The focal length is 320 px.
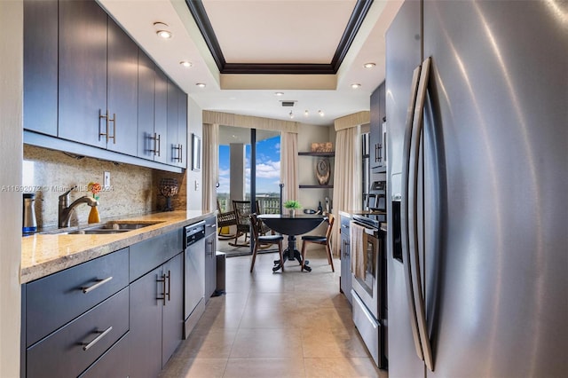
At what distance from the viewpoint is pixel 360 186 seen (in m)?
5.72

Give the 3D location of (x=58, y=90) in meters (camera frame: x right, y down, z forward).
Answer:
(-1.08, -0.47, 1.53)

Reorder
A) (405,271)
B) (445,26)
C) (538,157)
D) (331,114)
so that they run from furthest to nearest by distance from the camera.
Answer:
(331,114), (405,271), (445,26), (538,157)

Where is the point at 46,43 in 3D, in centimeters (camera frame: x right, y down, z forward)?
(-107, -66, 144)

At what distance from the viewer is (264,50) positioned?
3.28 metres

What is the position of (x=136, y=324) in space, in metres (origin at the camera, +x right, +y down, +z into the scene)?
(-0.75, 0.69, 1.62)

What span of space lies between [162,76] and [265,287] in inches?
101

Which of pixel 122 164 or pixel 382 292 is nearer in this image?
pixel 382 292

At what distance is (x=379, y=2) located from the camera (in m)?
2.21

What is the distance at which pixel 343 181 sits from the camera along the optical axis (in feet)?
19.2

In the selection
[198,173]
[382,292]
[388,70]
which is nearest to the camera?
[388,70]

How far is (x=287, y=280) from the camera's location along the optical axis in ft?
13.6

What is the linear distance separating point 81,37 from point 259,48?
1.85 metres

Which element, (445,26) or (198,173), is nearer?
(445,26)

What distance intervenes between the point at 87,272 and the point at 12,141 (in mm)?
613

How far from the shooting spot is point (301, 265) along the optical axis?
4754 millimetres

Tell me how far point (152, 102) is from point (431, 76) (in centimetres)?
243

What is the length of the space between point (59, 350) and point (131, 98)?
5.91 ft

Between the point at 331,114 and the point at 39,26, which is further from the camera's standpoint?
the point at 331,114

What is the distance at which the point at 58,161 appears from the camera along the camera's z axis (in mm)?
2023

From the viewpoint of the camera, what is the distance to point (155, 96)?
282 centimetres

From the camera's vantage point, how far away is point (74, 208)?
2100 millimetres

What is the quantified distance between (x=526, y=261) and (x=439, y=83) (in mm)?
497
